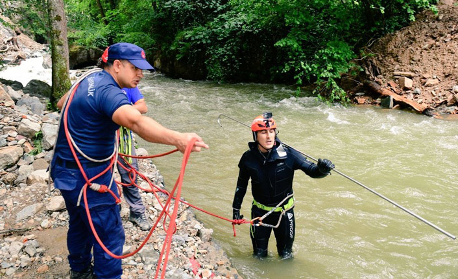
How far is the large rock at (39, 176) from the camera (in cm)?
465.6
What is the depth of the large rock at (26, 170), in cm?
491.8
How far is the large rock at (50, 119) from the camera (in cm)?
675.8
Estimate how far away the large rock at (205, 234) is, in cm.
410.5
